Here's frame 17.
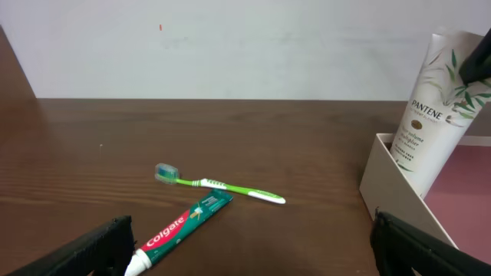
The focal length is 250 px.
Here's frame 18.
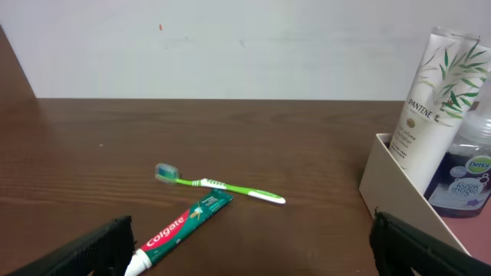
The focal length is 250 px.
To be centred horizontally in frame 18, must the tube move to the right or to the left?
left
